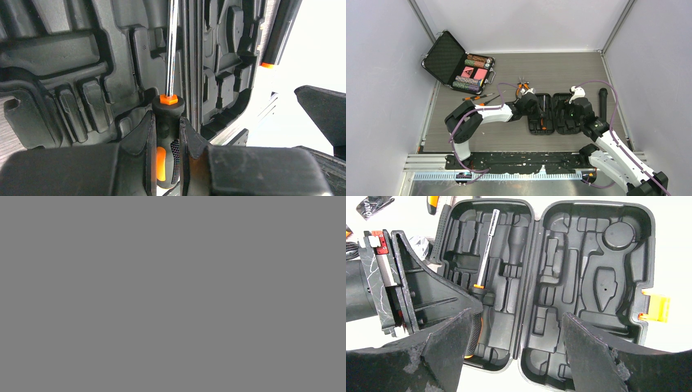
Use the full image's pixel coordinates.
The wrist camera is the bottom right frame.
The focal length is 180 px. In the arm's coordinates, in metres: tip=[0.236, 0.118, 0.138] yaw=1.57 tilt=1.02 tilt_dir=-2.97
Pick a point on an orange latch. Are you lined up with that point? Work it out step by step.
Orange latch: pixel (656, 308)
Going straight down, the gripper lands at: (536, 315)
Error right in the picture ≈ 0.154 m
Error up in the picture ≈ 0.009 m
Picture right, in the arm's axes = (cos(yaw), sin(yaw)) = (cos(1.57), sin(1.57)) = (0.001, 1.000)
Picture up, in the arm's axes = (-sin(yaw), cos(yaw)) = (-1.000, 0.001)
Move = error right × picture right + error up × picture up = 0.154 × (0.001, 1.000) + 0.009 × (-1.000, 0.001) = (-0.009, 0.154) m
Target = tip + move = (0.236, 0.118) + (-0.009, 0.154) = (0.227, 0.272) m
Length of the move = √((-0.009)² + 0.154²) = 0.154 m
Lined up (within 0.02 m)? 0.154 ≥ 0.02, so no
